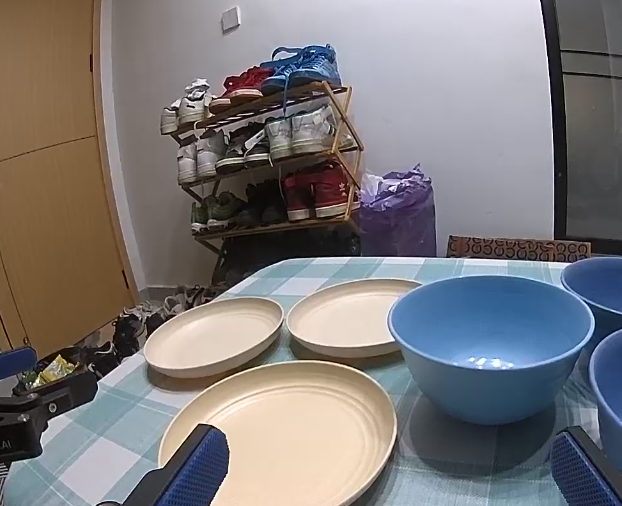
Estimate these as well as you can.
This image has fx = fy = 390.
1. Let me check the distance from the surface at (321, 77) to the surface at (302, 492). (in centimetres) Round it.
113 cm
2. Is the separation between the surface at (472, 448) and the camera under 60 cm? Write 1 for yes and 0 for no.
1
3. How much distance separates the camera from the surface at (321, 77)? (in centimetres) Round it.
112 cm
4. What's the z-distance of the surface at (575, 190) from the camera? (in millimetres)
1593 mm
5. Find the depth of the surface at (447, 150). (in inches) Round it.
49 in
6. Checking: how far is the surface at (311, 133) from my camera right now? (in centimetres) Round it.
116 cm
